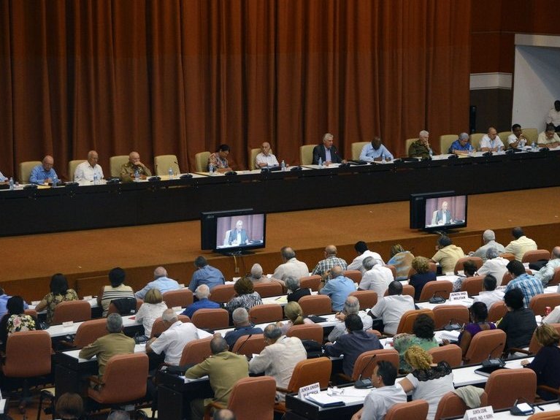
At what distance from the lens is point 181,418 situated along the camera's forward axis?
7.59 m

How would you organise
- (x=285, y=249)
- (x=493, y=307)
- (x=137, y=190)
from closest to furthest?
(x=493, y=307), (x=285, y=249), (x=137, y=190)

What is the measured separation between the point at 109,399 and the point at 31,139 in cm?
934

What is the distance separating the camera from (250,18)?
17.9 metres

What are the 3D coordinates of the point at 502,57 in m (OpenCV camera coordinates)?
(4.63, -3.17, 21.35)

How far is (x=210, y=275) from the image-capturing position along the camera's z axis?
11.1 m

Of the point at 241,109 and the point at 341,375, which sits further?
the point at 241,109

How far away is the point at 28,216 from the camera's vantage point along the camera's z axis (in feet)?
44.6

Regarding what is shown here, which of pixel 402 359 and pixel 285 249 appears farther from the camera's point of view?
pixel 285 249

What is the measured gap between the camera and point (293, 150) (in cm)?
1880

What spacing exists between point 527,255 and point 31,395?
6.24 metres

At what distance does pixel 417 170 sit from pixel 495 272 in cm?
542

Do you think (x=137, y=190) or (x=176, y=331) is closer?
(x=176, y=331)

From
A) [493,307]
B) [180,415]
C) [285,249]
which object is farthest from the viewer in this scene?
[285,249]

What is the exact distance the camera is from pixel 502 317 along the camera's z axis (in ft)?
30.9

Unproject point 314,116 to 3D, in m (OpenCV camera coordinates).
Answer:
(0.63, -1.72, 18.86)

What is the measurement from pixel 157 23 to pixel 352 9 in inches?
155

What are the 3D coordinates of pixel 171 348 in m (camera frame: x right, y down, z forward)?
(-0.86, 1.10, 8.19)

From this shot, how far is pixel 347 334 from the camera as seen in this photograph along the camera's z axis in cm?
801

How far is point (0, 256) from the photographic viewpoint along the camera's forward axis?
12.6 metres

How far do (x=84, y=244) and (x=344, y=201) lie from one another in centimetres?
449

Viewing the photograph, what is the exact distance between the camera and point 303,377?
7293 millimetres

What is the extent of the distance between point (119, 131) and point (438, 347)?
10.4 meters
